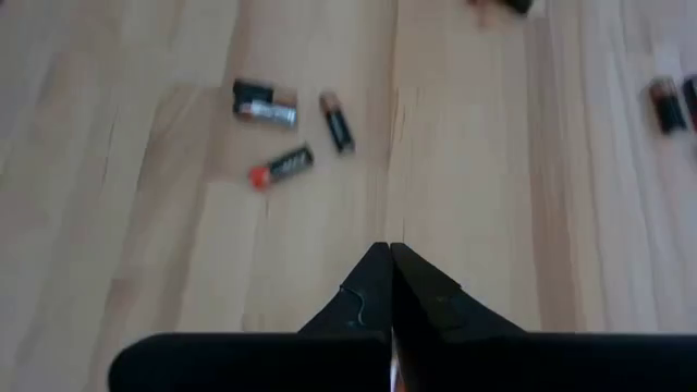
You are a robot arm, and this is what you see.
> The sharp battery at x=265, y=103 — how long is it?
About 4.7 centimetres
